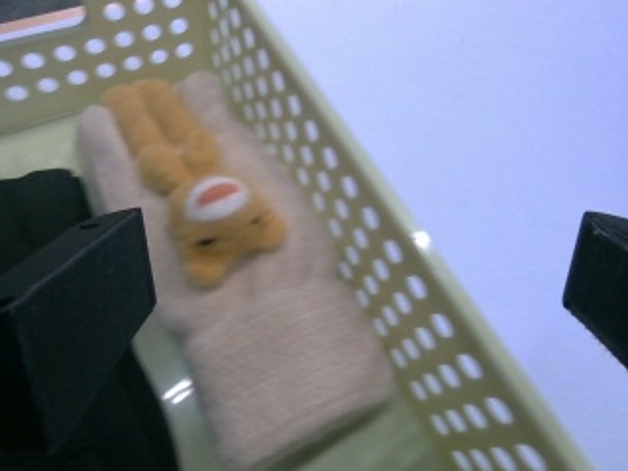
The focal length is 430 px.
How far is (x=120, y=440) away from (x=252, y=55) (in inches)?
6.79

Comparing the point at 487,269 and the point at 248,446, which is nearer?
the point at 248,446

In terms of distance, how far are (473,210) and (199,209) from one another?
16.0cm

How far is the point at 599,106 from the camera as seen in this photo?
0.299m

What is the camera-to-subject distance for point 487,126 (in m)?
0.277

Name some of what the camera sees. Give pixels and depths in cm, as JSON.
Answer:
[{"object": "desk", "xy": [523, 108], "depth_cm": 28.9}, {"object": "basket", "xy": [387, 285], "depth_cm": 16.3}, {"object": "glove", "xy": [250, 285], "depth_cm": 16.6}]

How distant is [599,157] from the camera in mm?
275

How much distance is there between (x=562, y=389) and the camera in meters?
0.201

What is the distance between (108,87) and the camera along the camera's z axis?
24.8 cm

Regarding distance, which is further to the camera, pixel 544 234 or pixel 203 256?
pixel 544 234

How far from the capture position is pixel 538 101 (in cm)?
29.5

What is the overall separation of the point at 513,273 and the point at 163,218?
180 millimetres

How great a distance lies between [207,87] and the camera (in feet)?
0.766

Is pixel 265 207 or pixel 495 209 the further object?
pixel 495 209

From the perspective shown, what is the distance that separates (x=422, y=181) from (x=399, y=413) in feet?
0.428

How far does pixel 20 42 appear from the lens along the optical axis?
0.214m

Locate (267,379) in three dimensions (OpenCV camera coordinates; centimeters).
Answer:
(-1.6, 5.0, 14.8)

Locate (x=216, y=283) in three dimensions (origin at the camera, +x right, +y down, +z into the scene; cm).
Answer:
(-3.7, 1.8, 16.4)
